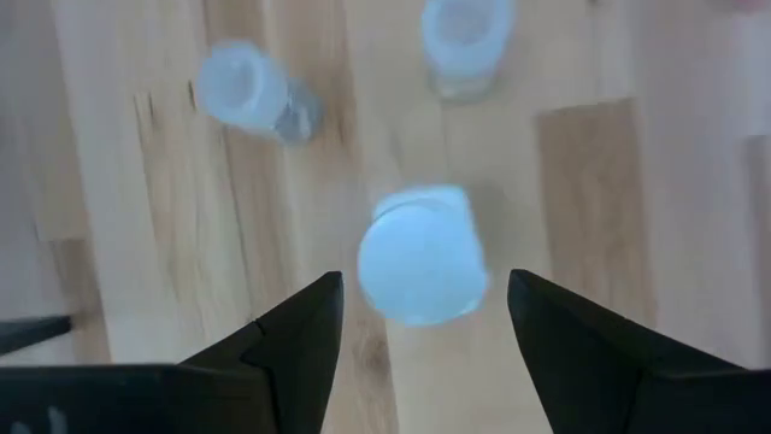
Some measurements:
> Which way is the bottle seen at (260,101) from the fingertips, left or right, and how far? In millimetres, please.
left 61
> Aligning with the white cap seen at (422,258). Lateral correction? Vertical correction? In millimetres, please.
left 0 / up 3
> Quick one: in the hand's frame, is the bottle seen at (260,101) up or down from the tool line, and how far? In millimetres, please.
up 47
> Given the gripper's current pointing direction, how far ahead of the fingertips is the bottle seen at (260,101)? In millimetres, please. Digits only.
63
